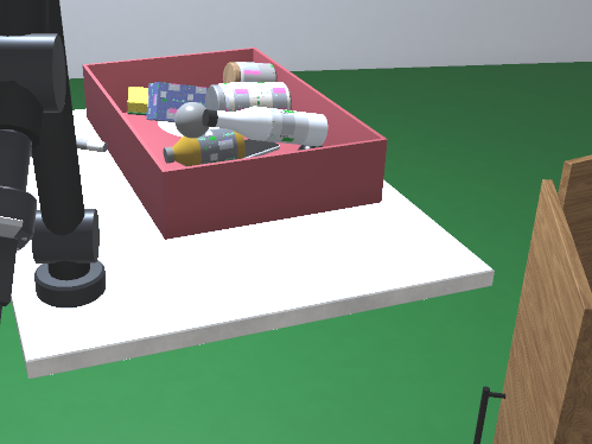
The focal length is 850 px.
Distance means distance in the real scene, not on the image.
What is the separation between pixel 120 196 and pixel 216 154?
0.199m

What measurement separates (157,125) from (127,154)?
0.300 meters

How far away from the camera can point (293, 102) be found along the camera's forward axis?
1.773 m

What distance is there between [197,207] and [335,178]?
0.248 m

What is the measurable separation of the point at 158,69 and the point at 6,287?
1.200 meters

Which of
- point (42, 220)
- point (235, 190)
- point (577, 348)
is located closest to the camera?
point (577, 348)

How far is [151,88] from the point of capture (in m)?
1.679

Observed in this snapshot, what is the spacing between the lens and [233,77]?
1754 millimetres

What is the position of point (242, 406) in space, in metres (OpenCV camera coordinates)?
(-0.126, 0.434, 1.988)

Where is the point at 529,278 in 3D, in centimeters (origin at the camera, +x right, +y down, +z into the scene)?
(33.0, 8.0, 122.3)

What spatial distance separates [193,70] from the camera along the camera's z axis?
1890 millimetres

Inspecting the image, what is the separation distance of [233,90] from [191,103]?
8.1cm

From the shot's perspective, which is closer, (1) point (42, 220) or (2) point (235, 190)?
(1) point (42, 220)

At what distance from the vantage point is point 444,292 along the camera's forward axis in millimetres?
1298

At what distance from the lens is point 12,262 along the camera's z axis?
73.0 cm

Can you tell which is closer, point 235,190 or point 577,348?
point 577,348

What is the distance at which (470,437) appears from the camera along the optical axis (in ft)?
6.354

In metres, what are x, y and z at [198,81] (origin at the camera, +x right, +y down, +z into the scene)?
(-0.221, -0.320, 1.906)

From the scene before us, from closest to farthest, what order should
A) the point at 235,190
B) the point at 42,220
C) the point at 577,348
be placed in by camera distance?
the point at 577,348 < the point at 42,220 < the point at 235,190

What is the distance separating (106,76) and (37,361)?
35.27 inches

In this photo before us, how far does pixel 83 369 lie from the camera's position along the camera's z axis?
6.823 ft

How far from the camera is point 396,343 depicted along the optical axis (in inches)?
88.35
